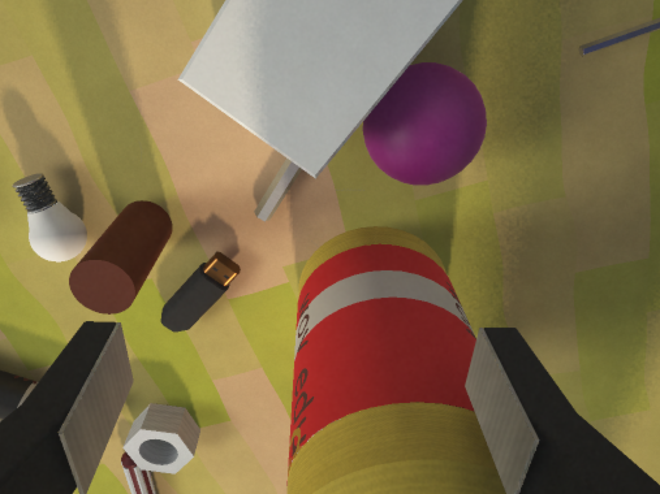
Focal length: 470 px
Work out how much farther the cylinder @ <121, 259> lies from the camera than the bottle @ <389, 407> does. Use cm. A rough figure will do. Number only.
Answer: 4
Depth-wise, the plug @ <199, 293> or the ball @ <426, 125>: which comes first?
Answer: ball
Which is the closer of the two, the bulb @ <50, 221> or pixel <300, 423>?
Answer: pixel <300, 423>
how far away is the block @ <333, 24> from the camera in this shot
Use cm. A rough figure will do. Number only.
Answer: 11
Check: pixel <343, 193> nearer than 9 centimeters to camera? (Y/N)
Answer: N.
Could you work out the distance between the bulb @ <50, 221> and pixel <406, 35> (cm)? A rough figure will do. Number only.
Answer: 15
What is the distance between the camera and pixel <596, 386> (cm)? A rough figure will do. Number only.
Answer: 25
